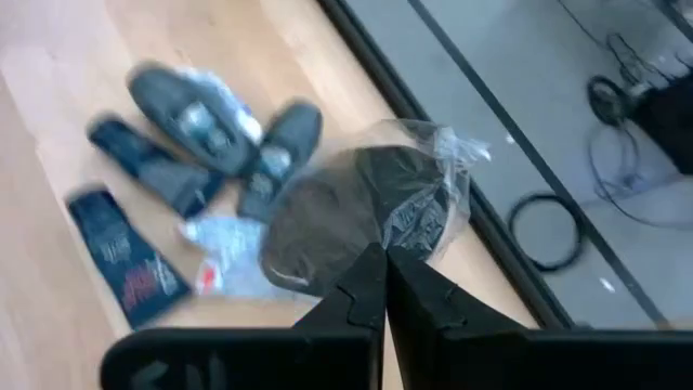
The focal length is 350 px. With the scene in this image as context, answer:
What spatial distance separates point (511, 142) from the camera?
1.564 meters

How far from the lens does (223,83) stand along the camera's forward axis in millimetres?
307

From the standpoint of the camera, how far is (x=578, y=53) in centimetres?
193.0

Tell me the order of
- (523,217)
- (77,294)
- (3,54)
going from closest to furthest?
1. (77,294)
2. (3,54)
3. (523,217)

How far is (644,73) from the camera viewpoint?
1.909 meters

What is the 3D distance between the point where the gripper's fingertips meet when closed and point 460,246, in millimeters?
245

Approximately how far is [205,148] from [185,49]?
0.128 meters

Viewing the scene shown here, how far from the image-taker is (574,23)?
2033 mm

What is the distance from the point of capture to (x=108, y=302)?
24.7cm

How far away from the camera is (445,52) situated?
1.673m

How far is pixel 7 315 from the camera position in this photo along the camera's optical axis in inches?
9.05

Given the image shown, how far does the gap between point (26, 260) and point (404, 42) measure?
5.435 ft

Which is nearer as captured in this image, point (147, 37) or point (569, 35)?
point (147, 37)

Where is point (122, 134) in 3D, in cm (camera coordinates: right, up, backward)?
(-17.3, 4.8, -26.6)

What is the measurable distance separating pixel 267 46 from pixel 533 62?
1866 millimetres

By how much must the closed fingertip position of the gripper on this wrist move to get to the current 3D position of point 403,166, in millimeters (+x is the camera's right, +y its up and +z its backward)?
(11, 31, -26)

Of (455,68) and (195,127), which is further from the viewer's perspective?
(455,68)

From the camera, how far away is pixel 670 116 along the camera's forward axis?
1758mm

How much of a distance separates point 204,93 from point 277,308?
18.3 centimetres

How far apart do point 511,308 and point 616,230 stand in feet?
5.222

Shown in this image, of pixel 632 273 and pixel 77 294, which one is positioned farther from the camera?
pixel 632 273

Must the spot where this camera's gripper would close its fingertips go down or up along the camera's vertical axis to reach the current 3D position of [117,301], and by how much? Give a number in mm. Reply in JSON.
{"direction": "down", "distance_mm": 56}

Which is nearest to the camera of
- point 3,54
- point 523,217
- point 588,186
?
point 3,54

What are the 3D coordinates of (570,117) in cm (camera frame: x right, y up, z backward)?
(110.1, 39.7, -172.1)

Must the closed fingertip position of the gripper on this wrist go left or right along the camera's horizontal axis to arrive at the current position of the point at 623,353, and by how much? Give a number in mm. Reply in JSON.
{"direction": "right", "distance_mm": 16}

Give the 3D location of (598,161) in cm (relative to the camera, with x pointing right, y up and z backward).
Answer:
(119.4, 17.0, -165.5)

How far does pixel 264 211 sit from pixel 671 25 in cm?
290.2
